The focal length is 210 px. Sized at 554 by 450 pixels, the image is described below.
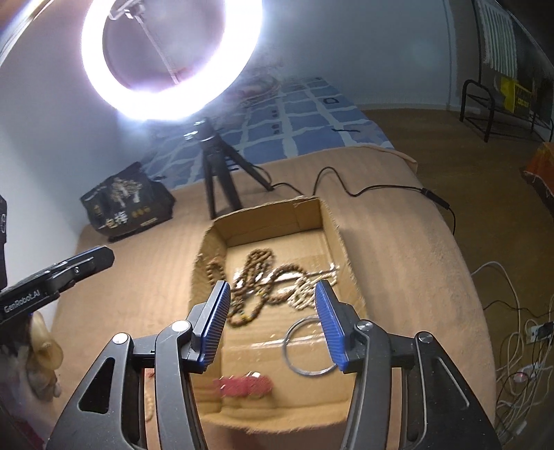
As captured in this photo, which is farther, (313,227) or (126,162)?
(126,162)

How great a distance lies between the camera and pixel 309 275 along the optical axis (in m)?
0.264

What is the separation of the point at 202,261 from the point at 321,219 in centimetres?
17.3

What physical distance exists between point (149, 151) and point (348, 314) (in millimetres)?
1154

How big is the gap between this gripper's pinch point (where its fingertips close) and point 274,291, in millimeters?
140

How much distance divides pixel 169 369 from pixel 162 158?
875mm

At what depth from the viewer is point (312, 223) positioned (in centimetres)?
30.1

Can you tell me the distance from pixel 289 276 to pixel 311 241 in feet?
0.204

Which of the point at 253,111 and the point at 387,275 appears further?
the point at 253,111

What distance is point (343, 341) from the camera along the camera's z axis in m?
0.070

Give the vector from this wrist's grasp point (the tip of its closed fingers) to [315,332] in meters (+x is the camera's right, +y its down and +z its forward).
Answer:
(0.047, 0.078, 0.087)

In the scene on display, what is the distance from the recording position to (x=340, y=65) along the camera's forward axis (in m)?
1.055

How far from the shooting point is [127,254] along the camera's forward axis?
40.6 centimetres

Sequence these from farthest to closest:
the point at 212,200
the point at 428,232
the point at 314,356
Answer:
the point at 212,200 → the point at 428,232 → the point at 314,356

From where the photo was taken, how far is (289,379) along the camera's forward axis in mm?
186

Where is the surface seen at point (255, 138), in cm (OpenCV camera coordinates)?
(-5.4, -28.3, 61.1)

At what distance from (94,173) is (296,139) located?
2.526ft

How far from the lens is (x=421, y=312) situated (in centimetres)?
19.4

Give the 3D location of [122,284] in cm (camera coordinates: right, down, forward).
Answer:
(-31.1, 11.2, 34.9)

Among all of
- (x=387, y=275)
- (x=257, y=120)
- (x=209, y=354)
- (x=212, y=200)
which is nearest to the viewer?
(x=209, y=354)

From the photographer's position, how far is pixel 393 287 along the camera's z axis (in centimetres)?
22.5

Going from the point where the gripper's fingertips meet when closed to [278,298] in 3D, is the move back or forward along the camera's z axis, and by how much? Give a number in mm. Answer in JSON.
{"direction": "forward", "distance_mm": 123}

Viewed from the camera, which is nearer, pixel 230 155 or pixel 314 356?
pixel 314 356

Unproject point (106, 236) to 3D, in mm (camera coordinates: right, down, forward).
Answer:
(-481, 19, 479)

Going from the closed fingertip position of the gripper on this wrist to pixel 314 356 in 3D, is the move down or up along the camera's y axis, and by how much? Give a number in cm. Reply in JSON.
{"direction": "down", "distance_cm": 9.9}

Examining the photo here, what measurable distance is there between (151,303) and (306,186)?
1.131 feet

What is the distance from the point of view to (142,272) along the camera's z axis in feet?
1.165
